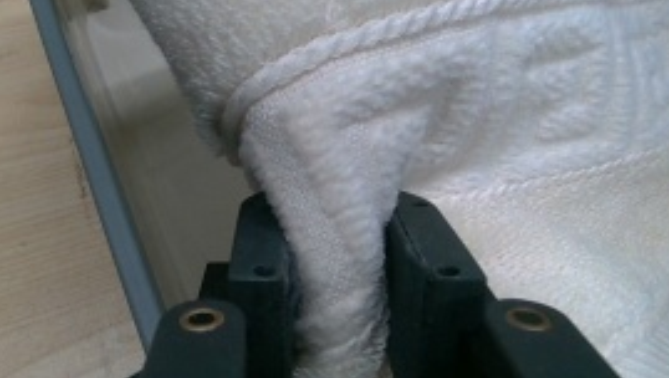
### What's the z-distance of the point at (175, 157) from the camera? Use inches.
8.1 in

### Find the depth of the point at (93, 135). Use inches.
3.4 in

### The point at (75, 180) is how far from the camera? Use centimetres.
19.7 cm

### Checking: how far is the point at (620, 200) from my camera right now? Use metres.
0.141 m

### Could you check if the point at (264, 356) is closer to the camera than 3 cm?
no

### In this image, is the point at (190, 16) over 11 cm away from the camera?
no

